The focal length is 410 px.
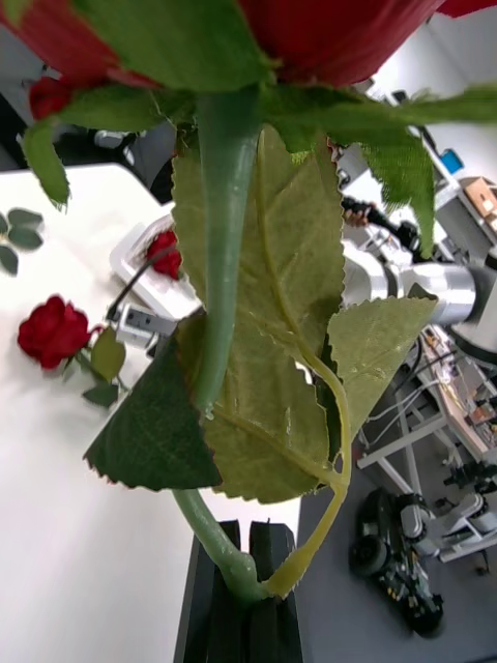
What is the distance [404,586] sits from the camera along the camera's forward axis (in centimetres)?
209.4

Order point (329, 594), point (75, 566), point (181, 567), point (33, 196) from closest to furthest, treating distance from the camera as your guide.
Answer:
1. point (75, 566)
2. point (181, 567)
3. point (33, 196)
4. point (329, 594)

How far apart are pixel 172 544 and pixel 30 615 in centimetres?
16.7

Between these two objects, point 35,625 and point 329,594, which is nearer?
point 35,625

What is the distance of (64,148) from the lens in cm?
196.8

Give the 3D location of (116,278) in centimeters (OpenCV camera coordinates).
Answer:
(-22.0, -9.1, 68.7)

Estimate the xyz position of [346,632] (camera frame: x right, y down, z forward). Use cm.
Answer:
(44.5, 134.0, 178.7)

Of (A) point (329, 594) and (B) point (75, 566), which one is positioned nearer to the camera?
(B) point (75, 566)

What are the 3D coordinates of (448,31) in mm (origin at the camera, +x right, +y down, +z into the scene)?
(2194, -3257, 4351)

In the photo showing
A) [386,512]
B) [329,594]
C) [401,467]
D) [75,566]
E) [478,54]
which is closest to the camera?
[75,566]

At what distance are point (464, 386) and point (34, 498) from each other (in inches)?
141.83

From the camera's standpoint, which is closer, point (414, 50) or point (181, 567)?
point (181, 567)

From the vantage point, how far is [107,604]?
37.5 centimetres

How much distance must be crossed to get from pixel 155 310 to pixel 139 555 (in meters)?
0.375

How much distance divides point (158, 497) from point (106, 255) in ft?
1.378

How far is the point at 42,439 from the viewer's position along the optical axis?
0.423 meters

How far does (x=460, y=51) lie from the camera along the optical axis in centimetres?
435.4

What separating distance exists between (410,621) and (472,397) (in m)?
1.846

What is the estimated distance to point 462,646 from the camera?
2468 millimetres

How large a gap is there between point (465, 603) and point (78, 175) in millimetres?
3583

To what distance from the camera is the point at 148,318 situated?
0.470m

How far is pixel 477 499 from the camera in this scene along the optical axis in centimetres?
204.9

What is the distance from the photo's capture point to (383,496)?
2425 millimetres
